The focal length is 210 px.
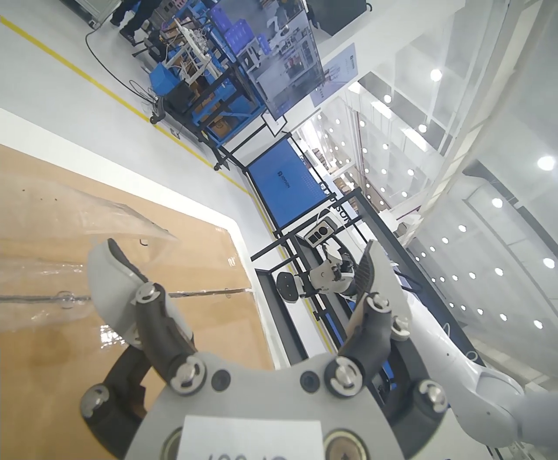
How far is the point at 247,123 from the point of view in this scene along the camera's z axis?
10.631ft

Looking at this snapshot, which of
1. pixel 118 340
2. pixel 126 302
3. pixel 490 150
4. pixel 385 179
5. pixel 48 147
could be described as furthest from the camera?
pixel 385 179

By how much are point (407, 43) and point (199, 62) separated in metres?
3.324

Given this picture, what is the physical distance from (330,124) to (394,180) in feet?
7.085

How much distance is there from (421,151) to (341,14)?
9.834ft

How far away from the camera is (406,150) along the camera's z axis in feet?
14.222

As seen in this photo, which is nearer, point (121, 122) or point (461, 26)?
point (121, 122)

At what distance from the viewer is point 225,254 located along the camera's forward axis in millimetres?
322

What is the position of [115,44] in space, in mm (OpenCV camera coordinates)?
(-1819, -2283, 2292)

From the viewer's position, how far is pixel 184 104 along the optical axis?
2316 millimetres

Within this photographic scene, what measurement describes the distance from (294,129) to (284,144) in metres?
0.325

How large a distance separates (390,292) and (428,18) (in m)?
4.939

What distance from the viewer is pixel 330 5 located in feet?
8.459

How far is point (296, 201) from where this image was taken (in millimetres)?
3424

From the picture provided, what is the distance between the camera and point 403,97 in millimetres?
3846

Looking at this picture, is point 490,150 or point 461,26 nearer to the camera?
point 461,26

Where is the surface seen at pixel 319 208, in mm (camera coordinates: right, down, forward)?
(823, -401, 3239)

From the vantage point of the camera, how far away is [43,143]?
32.6 cm

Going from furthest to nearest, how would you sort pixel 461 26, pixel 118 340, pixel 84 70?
pixel 461 26, pixel 84 70, pixel 118 340

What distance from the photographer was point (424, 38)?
10.189 feet

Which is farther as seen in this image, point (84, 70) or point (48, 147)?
point (84, 70)

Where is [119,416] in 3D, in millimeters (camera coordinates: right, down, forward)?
(-46, 58, 60)

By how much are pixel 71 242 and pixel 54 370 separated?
0.275 ft
